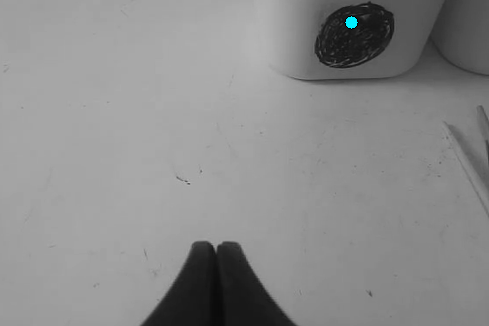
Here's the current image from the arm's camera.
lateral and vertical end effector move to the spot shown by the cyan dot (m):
right: 0.12 and up: 0.05
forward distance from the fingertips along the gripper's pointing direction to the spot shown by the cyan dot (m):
0.29
